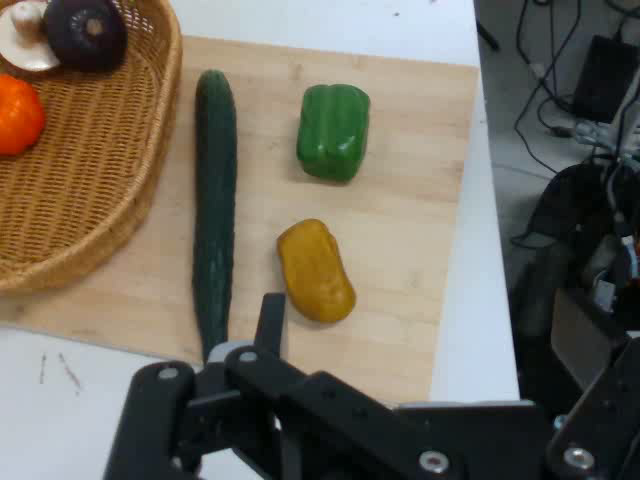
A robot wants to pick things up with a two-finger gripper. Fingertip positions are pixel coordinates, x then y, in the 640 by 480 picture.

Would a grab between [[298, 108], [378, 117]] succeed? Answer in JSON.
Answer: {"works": true}

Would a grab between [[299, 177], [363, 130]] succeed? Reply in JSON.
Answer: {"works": false, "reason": "finger_hits_object"}

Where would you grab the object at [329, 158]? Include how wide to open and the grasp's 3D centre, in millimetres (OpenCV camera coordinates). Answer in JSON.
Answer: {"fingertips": [[290, 132], [379, 137]], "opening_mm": 85, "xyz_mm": [13, -99, 573]}

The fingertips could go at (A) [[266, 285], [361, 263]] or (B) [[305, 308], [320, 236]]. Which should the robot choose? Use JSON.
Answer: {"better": "A", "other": "too_narrow"}

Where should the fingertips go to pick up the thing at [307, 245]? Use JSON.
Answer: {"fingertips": [[274, 291], [354, 264]]}

